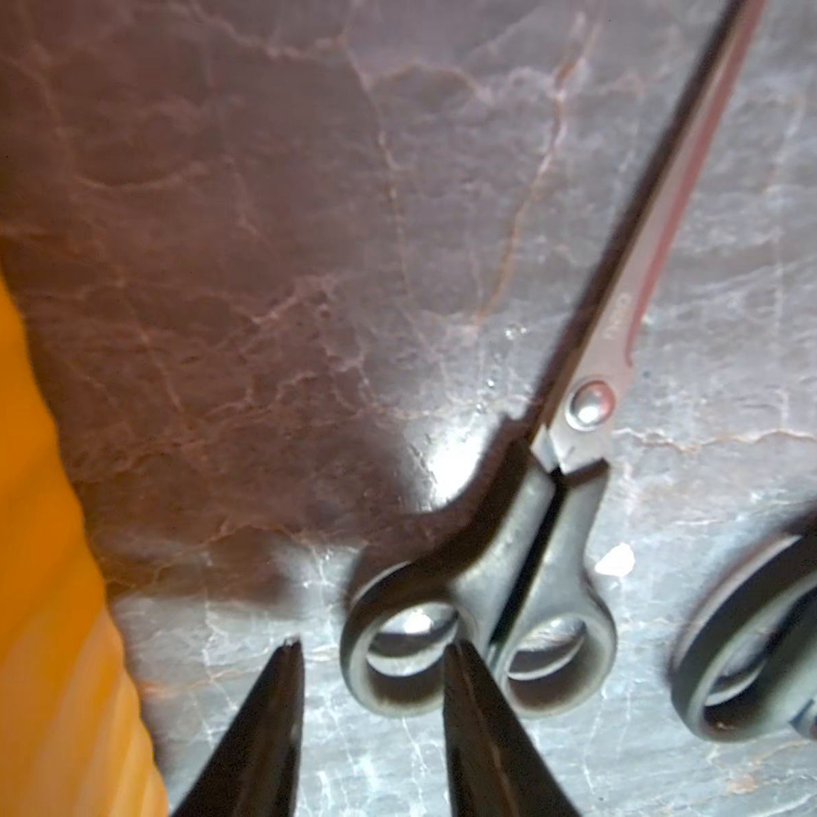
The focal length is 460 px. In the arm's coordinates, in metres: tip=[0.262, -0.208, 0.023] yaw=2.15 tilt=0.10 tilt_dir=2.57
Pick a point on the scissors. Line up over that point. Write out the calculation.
Scissors: at (507, 574)
Spot straight below the gripper: (371, 644)
Offset right in the image ≈ 0.028 m
Offset up in the image ≈ 0.016 m
Image right, in the arm's axes = (cos(yaw), sin(yaw)) = (cos(2.15), sin(2.15)) = (-0.547, 0.837)
Image up, in the arm's axes = (-sin(yaw), cos(yaw)) = (-0.837, -0.547)
Move = offset right × image right + offset up × image up = 0.028 × (-0.547, 0.837) + 0.016 × (-0.837, -0.547) = (-0.029, 0.015) m
Goal = tip + move = (0.262, -0.208) + (-0.029, 0.015) = (0.233, -0.193) m
Distance to move = √((-0.029)² + 0.015²) = 0.033 m
Lined up already (within 0.02 m)? 0.033 ≥ 0.02, so no
